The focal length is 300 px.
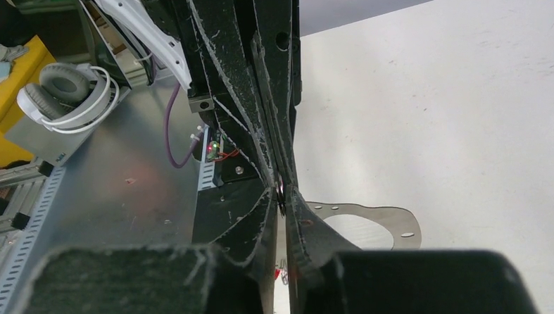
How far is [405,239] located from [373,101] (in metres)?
0.246

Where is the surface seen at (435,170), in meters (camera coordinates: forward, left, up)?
(0.422, -0.224, -0.019)

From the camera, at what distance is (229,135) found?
19.1 cm

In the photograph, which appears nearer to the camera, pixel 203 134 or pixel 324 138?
pixel 324 138

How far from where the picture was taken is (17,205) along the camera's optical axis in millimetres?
651

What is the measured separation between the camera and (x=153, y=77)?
762 millimetres

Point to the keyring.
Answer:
[281,196]

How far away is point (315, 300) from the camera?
0.131 feet

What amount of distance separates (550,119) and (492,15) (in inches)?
10.11

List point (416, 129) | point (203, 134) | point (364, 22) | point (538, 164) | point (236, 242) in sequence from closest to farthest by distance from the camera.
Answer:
point (236, 242) < point (538, 164) < point (416, 129) < point (203, 134) < point (364, 22)

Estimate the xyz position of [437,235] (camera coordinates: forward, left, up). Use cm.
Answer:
(37.4, -20.1, -9.8)

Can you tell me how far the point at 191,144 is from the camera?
1.953 ft

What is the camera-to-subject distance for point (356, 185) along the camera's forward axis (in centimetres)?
44.5

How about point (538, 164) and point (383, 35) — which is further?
point (383, 35)

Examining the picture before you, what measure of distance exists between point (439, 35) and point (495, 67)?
0.125 m

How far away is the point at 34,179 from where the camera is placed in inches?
26.75

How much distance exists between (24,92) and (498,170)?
0.915 metres

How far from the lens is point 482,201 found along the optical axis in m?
0.380
